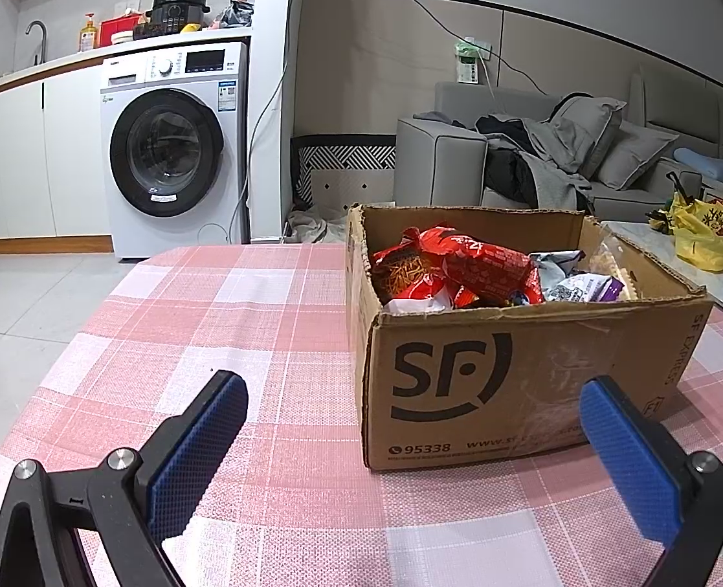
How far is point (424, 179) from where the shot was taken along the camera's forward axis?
1.559 metres

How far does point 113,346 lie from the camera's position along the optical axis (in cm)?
34.9

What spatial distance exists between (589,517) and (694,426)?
0.144m

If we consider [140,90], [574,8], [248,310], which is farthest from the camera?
[574,8]

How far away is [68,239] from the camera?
5.803 ft

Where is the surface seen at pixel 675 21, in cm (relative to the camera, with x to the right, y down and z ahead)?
(245.8, -216.7, 186.4)

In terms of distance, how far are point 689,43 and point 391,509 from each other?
385.3cm

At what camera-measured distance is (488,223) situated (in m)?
0.337

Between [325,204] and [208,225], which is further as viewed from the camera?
[325,204]

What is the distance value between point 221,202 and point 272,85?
56.6 centimetres

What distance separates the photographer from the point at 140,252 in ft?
5.803

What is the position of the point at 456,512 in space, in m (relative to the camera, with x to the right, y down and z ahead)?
(0.050, 0.127, 0.201)

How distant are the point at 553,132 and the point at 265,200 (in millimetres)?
1508

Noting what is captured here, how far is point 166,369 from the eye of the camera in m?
0.328

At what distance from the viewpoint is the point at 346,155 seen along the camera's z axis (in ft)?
7.154

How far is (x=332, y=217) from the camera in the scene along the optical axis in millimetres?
2322

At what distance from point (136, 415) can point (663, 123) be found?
3490 millimetres

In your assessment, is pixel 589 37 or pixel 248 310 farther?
pixel 589 37

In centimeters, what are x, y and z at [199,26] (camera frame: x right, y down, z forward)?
(-86.5, -130.1, 155.7)

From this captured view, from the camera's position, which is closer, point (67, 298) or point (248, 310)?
point (248, 310)

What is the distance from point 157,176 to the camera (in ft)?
5.244

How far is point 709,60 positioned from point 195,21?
399.1cm

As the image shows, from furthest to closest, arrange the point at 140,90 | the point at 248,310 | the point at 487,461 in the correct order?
the point at 140,90, the point at 248,310, the point at 487,461
